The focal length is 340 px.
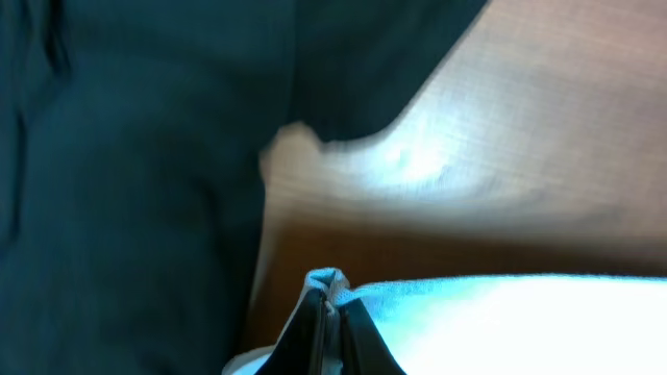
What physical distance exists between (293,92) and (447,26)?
98mm

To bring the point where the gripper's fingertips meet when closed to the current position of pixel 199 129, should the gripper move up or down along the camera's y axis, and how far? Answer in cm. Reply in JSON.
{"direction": "up", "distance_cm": 6.4}

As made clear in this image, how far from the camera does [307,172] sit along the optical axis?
20.8cm

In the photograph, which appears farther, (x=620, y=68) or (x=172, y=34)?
(x=620, y=68)

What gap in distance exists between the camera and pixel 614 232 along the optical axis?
218 mm

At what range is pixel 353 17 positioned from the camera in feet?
0.630

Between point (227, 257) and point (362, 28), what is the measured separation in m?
0.153

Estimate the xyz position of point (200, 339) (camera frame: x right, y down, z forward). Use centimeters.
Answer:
(-8.0, 8.9, 20.0)

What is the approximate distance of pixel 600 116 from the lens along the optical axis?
21.1cm

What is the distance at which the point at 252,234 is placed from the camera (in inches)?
8.03

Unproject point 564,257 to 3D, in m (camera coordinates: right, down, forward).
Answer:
(0.150, 0.045, 0.219)

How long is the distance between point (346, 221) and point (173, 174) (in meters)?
0.102

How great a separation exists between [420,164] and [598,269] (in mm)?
139

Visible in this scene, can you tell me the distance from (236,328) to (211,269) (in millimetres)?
45

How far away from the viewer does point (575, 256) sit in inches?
8.62

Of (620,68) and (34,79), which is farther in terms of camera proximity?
(620,68)

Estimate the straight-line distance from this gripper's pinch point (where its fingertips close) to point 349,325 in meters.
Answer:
0.025

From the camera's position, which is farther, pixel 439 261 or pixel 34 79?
pixel 439 261

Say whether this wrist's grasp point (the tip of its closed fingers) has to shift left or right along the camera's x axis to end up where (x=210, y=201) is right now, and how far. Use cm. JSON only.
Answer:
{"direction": "left", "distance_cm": 6.7}

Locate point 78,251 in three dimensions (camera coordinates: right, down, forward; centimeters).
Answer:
(-14.0, 3.4, 18.3)

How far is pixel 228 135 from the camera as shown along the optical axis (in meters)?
0.175

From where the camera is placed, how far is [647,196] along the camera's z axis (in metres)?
0.216

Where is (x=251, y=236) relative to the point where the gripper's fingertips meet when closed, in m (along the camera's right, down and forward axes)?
(-0.049, -0.005, 0.108)

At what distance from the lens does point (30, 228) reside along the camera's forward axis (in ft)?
0.591

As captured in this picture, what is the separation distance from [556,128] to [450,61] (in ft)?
0.259
